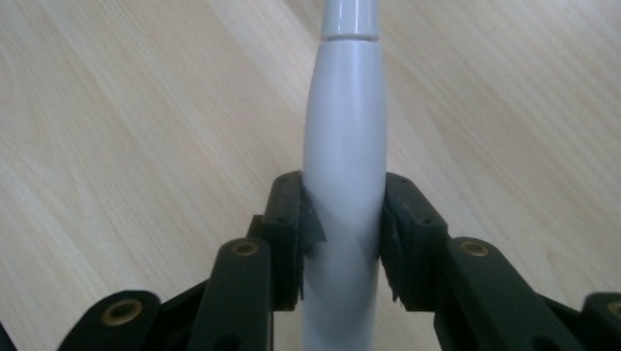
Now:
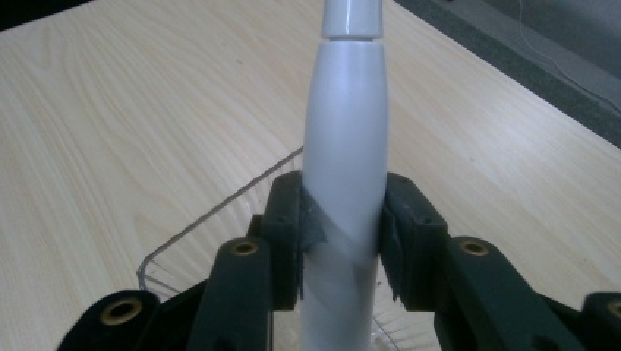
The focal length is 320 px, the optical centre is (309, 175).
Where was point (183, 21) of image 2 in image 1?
out of view
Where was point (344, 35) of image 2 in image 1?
moved
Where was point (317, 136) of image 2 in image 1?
moved
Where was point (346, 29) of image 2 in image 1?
moved
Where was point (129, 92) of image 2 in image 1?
out of view
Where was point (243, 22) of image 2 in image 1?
out of view
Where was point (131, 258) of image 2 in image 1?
out of view
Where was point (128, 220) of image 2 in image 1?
out of view
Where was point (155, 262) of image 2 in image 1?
out of view
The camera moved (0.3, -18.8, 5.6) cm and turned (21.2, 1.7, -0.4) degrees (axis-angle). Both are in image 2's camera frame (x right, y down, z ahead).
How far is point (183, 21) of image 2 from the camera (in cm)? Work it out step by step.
Same point in image 1: out of view, so can't triangulate
Depth ~ 34.1 cm
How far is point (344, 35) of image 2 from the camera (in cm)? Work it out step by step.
Same point in image 1: it moved, so can't triangulate
Depth ~ 8.2 cm
